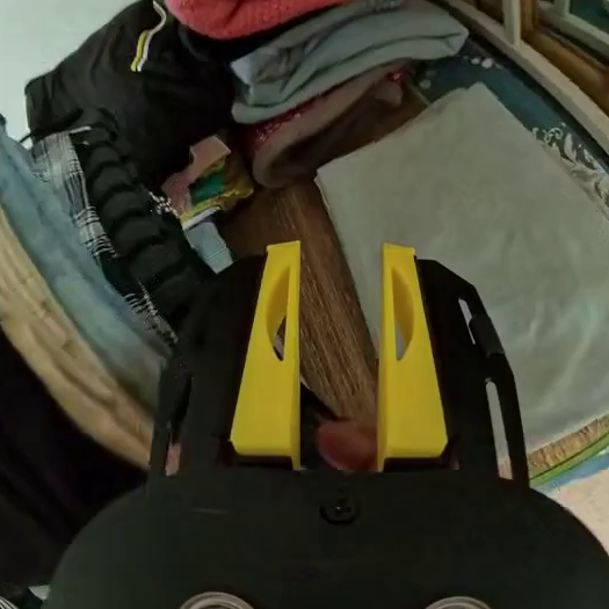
What's the distance from my viewpoint to pixel (603, 231)?
Answer:
about 0.19 meters
How much greater is the camera distance to pixel (589, 161) than to pixel (437, 291)?
Answer:
about 0.12 meters
Tell me the distance between the camera and pixel (600, 137).
Answer:
about 0.19 meters
how far away is pixel (211, 136) from the camera in this shot
Answer:
about 0.28 meters
